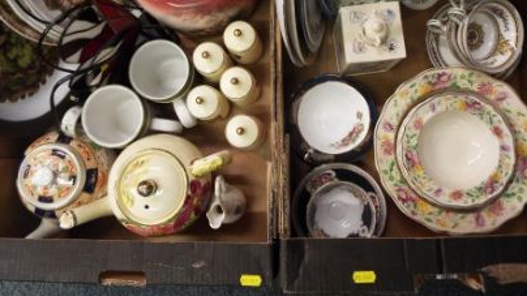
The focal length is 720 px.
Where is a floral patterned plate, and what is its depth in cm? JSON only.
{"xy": [521, 140], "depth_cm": 95.4}
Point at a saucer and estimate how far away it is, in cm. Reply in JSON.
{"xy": [455, 150], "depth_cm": 98.2}
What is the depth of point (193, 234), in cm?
100.9
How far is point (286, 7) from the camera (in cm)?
86.5
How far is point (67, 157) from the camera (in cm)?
97.7
